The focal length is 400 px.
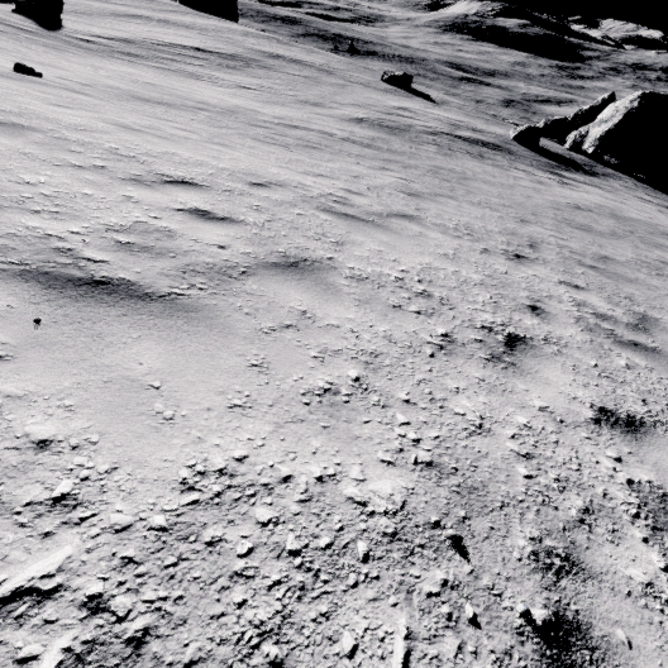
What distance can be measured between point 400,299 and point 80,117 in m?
6.28

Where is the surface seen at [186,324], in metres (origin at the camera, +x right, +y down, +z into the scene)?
(-0.89, -0.06, 2.40)

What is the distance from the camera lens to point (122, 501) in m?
1.35

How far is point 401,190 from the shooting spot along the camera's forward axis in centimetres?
958

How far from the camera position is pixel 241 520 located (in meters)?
1.46

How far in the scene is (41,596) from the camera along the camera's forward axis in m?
1.05

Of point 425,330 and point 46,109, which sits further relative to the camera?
point 46,109

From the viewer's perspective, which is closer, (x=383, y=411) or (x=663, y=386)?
(x=383, y=411)

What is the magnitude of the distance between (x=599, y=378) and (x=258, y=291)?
326cm

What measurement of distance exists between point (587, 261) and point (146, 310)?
9494 millimetres

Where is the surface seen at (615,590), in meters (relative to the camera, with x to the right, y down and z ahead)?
(1.25, 1.14, 1.86)

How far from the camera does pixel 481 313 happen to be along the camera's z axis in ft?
14.3

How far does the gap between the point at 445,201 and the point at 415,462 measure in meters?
9.13

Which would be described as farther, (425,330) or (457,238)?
(457,238)

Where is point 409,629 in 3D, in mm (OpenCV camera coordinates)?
(248, 986, 1359)

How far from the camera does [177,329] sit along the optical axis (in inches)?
91.4

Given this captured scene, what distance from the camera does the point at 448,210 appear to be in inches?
359

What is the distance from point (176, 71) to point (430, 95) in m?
27.1

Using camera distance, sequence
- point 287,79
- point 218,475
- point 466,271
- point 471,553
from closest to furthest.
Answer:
point 218,475
point 471,553
point 466,271
point 287,79

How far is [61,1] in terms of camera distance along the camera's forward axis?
25.8 meters

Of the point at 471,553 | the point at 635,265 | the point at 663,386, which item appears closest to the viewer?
the point at 471,553

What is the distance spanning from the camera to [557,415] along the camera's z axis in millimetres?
3082

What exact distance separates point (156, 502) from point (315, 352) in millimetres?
1454
